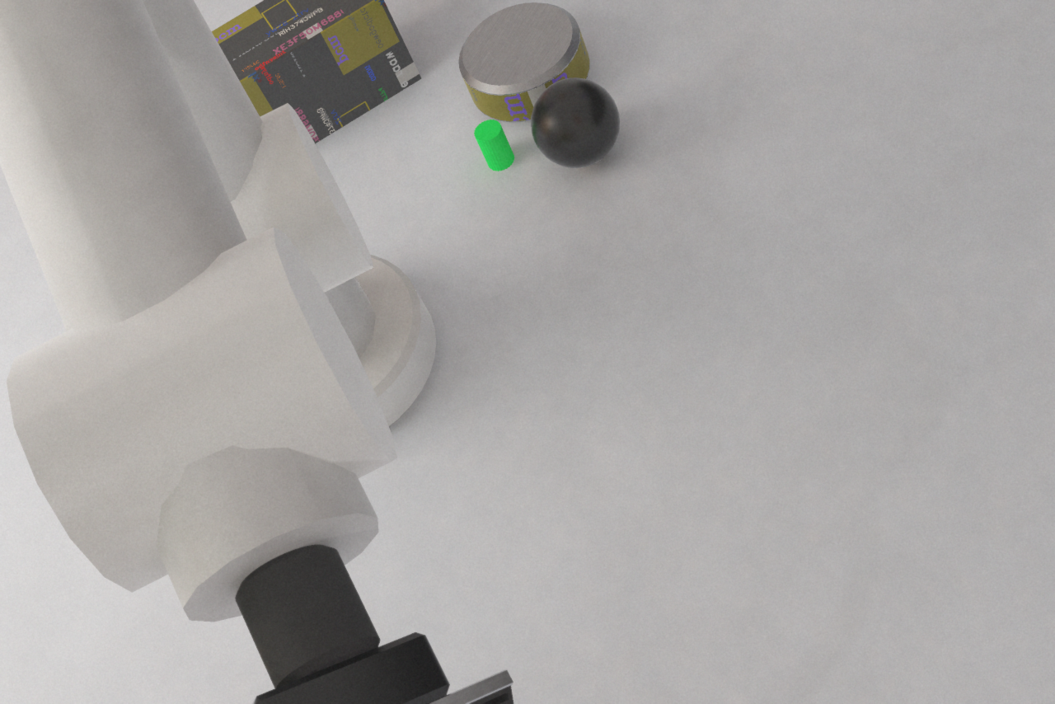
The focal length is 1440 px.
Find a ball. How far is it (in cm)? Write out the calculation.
Location: (575, 123)
Opposite edges: (575, 77), (575, 167)
Size in pixels = 167 - 77 = 90 px
Actual size ≈ 5.5 cm
Distance from the camera = focal length * actual size / size in pixels = 1440 * 5.5 / 90 = 88.0 cm
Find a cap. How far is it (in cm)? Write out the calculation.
Location: (494, 145)
Opposite edges: (483, 122), (505, 168)
Size in pixels = sqrt((505 - 483)^2 + (168 - 122)^2) = 51 px
Actual size ≈ 3.4 cm
Distance from the camera = focal length * actual size / size in pixels = 1440 * 3.4 / 51 = 96.0 cm
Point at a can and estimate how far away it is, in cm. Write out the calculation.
Location: (521, 58)
Opposite edges: (471, 96), (575, 19)
Size in pixels = sqrt((575 - 471)^2 + (96 - 19)^2) = 129 px
Actual size ≈ 8.6 cm
Distance from the camera = focal length * actual size / size in pixels = 1440 * 8.6 / 129 = 96.0 cm
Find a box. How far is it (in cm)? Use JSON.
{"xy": [318, 58], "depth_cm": 97.0}
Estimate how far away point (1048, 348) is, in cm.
76.0
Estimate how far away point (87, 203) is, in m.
0.528
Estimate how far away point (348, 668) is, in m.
0.498
